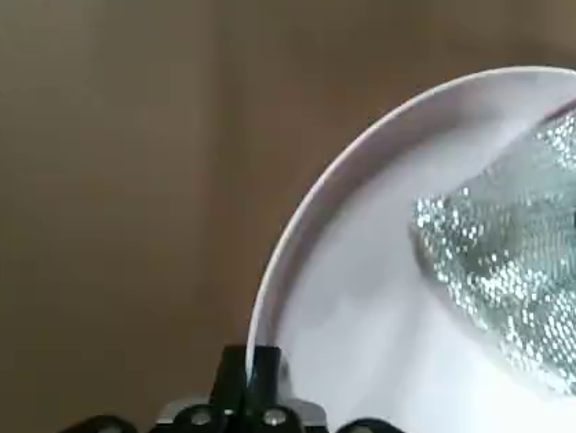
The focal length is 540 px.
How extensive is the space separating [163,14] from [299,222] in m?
0.069

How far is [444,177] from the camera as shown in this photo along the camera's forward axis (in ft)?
0.570

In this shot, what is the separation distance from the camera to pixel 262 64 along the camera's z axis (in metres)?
0.156

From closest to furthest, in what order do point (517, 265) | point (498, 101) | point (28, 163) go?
1. point (28, 163)
2. point (498, 101)
3. point (517, 265)

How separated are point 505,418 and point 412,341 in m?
0.049

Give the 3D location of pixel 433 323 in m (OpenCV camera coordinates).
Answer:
(0.050, 0.037, 0.185)

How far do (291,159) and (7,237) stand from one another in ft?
0.271

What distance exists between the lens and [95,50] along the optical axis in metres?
0.143

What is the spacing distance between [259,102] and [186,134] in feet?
0.077

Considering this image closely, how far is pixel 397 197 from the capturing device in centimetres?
17.0

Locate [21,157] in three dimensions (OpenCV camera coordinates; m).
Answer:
(-0.071, -0.016, 0.141)

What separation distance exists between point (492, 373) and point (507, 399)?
1.2 centimetres

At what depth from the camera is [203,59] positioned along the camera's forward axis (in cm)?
15.1

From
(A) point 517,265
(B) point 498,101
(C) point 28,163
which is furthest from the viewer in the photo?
(A) point 517,265

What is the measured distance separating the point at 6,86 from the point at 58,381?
83 mm

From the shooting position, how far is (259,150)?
160mm

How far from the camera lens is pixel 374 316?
6.86 inches

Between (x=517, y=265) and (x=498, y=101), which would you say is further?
(x=517, y=265)

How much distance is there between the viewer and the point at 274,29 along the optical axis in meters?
0.156

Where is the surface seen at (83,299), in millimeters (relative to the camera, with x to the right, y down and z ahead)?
(-58, 24, 151)

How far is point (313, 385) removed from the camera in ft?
0.536

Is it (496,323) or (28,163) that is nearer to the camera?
(28,163)

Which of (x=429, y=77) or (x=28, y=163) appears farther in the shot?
(x=429, y=77)
